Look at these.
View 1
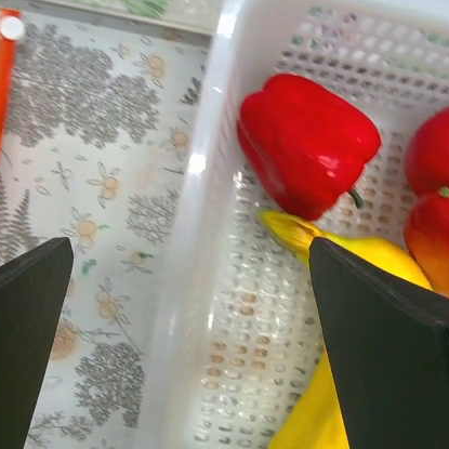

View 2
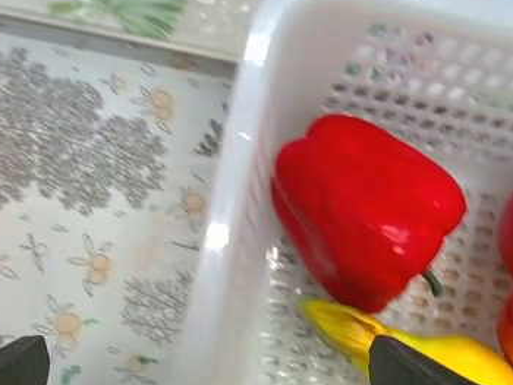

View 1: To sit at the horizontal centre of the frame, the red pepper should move left.
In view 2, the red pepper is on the right.
